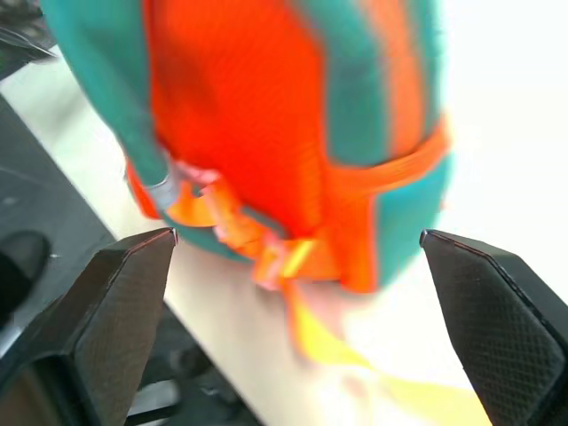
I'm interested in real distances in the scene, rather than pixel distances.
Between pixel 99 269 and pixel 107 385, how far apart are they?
2.2cm

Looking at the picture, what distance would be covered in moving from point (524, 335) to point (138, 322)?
0.248 feet

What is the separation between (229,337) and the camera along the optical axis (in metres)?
0.217

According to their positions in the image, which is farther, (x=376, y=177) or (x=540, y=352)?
(x=376, y=177)

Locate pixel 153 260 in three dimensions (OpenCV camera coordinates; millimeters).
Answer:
(-31, 12, 86)

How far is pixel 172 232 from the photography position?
10.2 centimetres

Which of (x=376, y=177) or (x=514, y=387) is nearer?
(x=514, y=387)

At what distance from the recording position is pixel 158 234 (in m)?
0.093

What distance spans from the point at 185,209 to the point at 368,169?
92 millimetres

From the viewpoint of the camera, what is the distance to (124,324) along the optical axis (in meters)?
0.070

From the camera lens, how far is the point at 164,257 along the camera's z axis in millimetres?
94

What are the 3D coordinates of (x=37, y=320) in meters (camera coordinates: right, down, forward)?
(-0.041, 0.018, 0.059)

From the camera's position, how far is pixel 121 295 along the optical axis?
0.070 metres

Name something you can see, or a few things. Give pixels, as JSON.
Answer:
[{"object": "backpack", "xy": [267, 116]}]

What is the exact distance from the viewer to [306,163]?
0.455ft

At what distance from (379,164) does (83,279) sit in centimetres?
10.5

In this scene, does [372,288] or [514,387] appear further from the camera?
[372,288]

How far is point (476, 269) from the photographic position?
7.6cm
